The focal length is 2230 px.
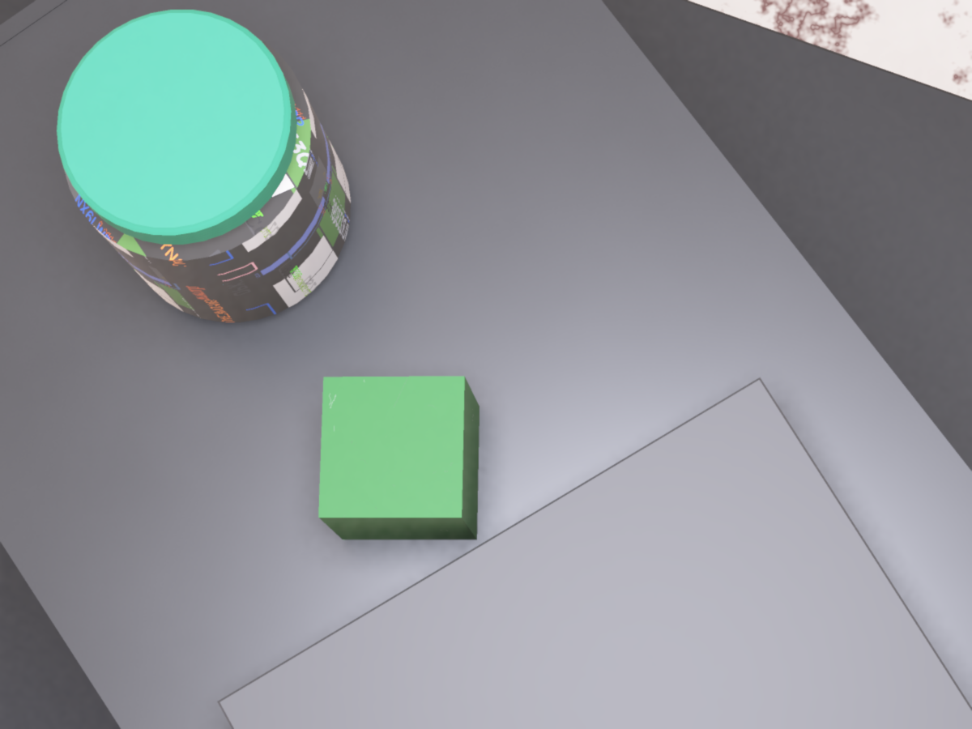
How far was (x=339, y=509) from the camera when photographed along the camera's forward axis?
77.1 cm

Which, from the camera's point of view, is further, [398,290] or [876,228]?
[876,228]

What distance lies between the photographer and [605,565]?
76.6 centimetres

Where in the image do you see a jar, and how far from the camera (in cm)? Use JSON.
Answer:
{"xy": [204, 165], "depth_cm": 74.1}

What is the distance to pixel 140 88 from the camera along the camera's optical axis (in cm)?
75.0

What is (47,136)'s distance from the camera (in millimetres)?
869

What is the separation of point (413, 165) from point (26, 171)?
0.152 metres

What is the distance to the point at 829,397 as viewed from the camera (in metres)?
0.813

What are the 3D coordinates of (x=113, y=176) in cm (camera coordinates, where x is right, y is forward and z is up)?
(-12.4, 74.3, 6.3)

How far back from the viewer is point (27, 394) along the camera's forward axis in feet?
2.772

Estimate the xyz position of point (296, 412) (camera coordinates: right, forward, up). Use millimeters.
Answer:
(-71, 833, -18)

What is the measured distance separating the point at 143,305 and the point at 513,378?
0.145 meters

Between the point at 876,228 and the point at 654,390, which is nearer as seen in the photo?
the point at 654,390

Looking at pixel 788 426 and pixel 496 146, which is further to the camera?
pixel 496 146

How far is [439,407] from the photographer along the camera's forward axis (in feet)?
2.545

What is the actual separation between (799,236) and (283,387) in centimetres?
39.5

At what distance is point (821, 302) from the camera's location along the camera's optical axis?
82.2 cm

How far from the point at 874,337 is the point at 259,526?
1.375 ft
